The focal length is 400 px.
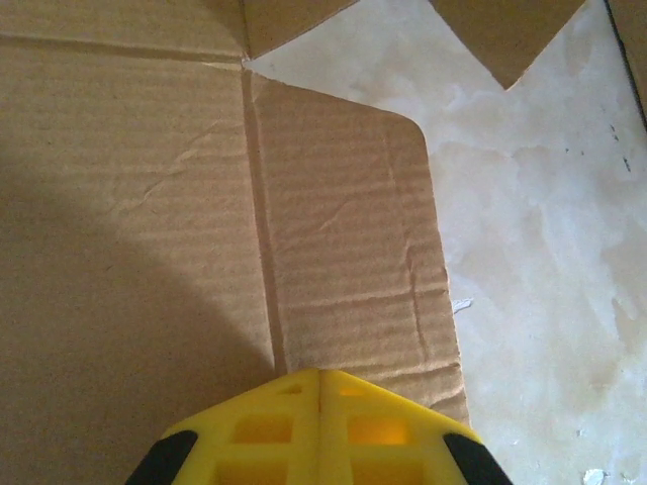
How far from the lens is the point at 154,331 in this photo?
0.090 metres

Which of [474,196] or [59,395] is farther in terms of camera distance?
[474,196]

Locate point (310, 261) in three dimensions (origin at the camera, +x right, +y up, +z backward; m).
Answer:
(-0.002, -0.004, -0.107)

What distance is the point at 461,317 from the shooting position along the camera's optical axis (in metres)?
0.118

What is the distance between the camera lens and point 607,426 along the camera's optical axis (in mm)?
128

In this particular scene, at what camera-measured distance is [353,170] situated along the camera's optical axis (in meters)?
0.117

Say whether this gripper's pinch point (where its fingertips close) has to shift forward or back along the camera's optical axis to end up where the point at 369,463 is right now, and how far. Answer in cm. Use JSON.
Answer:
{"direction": "back", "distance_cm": 3.5}

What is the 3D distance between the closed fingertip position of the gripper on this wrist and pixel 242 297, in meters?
0.029

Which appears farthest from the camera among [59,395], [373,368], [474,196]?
[474,196]

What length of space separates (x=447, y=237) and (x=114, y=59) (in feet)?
0.345

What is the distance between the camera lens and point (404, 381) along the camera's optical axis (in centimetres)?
10.8

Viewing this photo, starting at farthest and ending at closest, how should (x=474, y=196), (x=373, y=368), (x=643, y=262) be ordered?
(x=643, y=262), (x=474, y=196), (x=373, y=368)

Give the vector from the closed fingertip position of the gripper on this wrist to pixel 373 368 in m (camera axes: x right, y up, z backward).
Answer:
(0.014, 0.002, -0.012)

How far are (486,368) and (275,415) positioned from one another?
0.244ft

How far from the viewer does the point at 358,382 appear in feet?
0.275

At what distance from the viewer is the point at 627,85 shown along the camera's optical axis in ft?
0.573

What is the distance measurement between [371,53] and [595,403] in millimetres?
136

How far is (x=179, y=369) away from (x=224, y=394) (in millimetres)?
12

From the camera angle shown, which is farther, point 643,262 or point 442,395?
point 643,262

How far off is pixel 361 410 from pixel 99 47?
0.106 meters

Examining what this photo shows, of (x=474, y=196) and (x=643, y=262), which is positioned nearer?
(x=474, y=196)

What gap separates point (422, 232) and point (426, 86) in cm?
5.2

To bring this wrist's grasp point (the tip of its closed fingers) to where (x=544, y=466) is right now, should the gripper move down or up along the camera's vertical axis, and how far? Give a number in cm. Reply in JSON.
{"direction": "down", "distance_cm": 3.1}

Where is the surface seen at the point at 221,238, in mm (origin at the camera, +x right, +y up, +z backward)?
(-24, 2, -100)

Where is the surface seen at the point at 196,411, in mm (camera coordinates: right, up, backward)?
(-27, -37, -89)

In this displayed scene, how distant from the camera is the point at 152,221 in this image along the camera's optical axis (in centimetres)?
9.5

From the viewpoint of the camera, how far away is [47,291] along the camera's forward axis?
0.085m
